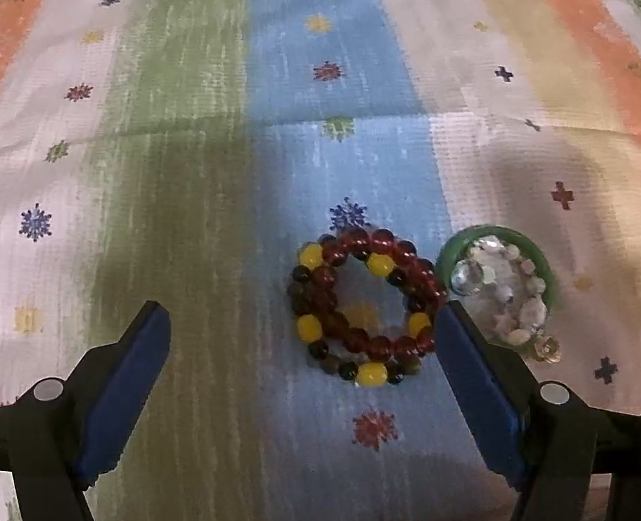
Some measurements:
<question>Can you tell if the surface at (x=624, y=158) is more than 0.1m away from the camera? True or false?</question>
<answer>True</answer>
<question>0.08m — is the surface at (x=206, y=485) closer than that to the camera? True or false?</question>
<answer>False</answer>
<question>what's the real distance the surface at (x=50, y=414) to the surface at (x=505, y=41)
Use a full sentence.</question>
<answer>In the real scene, the surface at (x=50, y=414) and the surface at (x=505, y=41) are separated by 0.384m, point to point.</answer>
<question>In three-dimensional space, how far apart are the surface at (x=416, y=151) and the surface at (x=503, y=353)? Use a full sentence.</question>
<answer>The distance separating the surface at (x=416, y=151) and the surface at (x=503, y=353) is roughly 0.185m.</answer>
